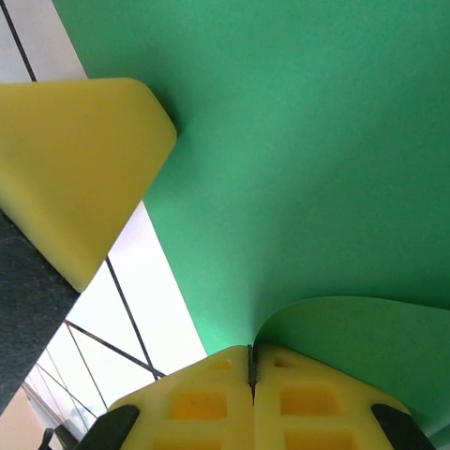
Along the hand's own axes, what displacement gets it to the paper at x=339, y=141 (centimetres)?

1.3 centimetres right, 5.8 centimetres up and 0.9 centimetres back.

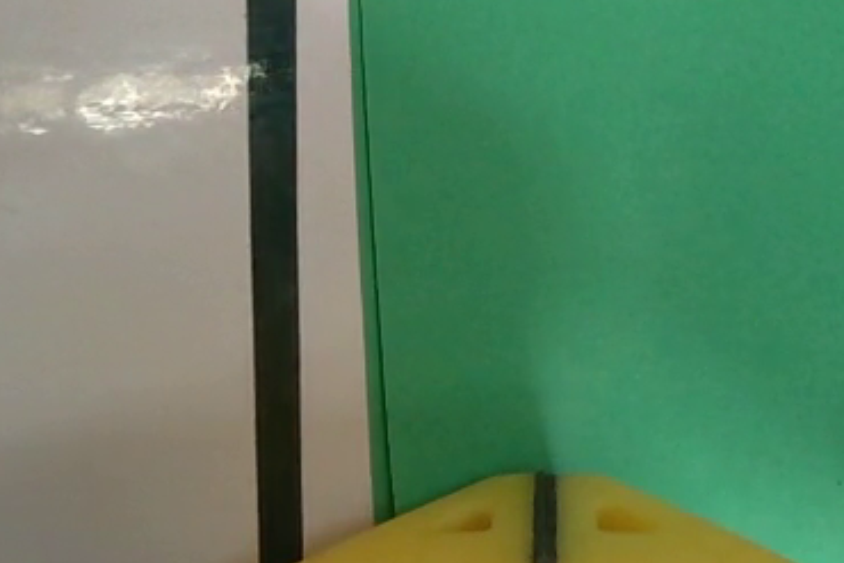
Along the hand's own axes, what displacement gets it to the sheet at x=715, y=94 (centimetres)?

1.8 centimetres right, 3.8 centimetres up and 2.3 centimetres forward.

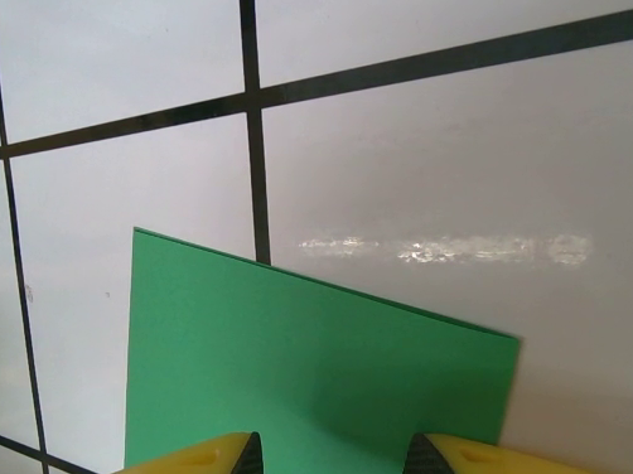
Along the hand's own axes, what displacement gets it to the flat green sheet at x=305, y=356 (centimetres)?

0.7 centimetres left, 1.1 centimetres up and 1.6 centimetres forward.

